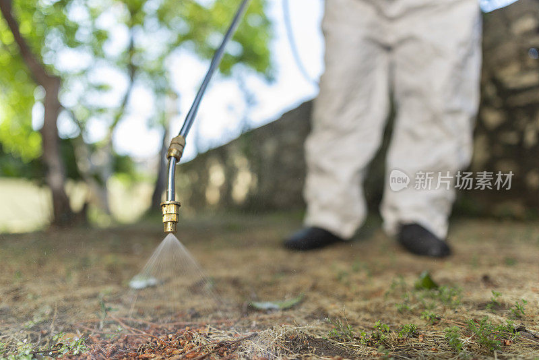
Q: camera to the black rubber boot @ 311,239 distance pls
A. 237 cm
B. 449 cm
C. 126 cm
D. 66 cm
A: C.
